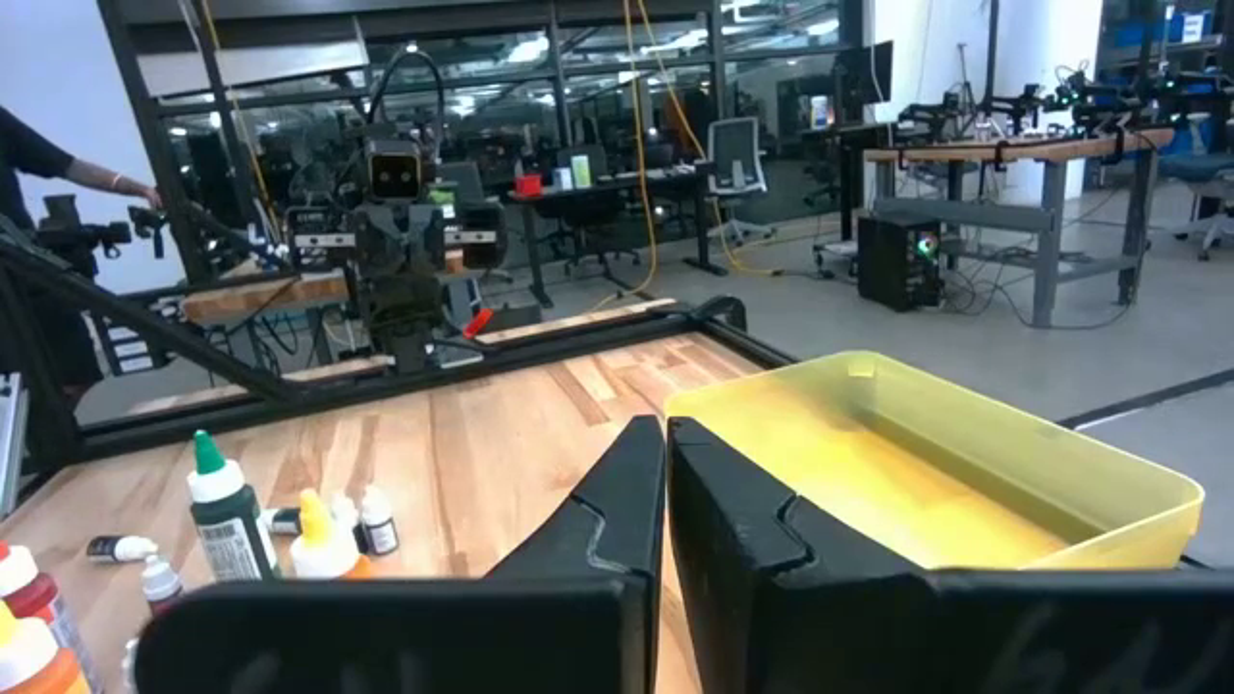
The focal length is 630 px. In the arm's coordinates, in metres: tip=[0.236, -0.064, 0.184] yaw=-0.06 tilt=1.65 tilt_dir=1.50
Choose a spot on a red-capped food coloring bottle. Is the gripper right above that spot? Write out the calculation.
Red-capped food coloring bottle: at (31, 596)
Where the gripper would land: below the picture
Gap right in the picture ≈ -0.319 m
Gap up in the picture ≈ 0.160 m
Picture right, in the arm's axes = (cos(yaw), sin(yaw)) = (cos(-0.06), sin(-0.06)) = (0.998, -0.060)
Picture up, in the arm's axes = (-sin(yaw), cos(yaw)) = (0.060, 0.998)
Move = gap right × picture right + gap up × picture up = -0.319 × (0.998, -0.060) + 0.160 × (0.060, 0.998) = (-0.309, 0.179) m
Goal = tip + move = (0.236, -0.064) + (-0.309, 0.179) = (-0.073, 0.115) m
Length of the move = √((-0.309)² + 0.179²) = 0.357 m
Lined up (within 0.02 m)? 0.357 ≥ 0.02, so no
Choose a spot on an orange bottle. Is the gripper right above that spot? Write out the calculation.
Orange bottle: at (53, 666)
Where the gripper would land: below the picture
Gap right in the picture ≈ -0.259 m
Gap up in the picture ≈ 0.107 m
Picture right, in the arm's axes = (cos(yaw), sin(yaw)) = (cos(-0.06), sin(-0.06)) = (0.998, -0.060)
Picture up, in the arm's axes = (-sin(yaw), cos(yaw)) = (0.060, 0.998)
Move = gap right × picture right + gap up × picture up = -0.259 × (0.998, -0.060) + 0.107 × (0.060, 0.998) = (-0.252, 0.122) m
Goal = tip + move = (0.236, -0.064) + (-0.252, 0.122) = (-0.016, 0.058) m
Length of the move = √((-0.252)² + 0.122²) = 0.280 m
Lined up (within 0.02 m)? 0.280 ≥ 0.02, so no
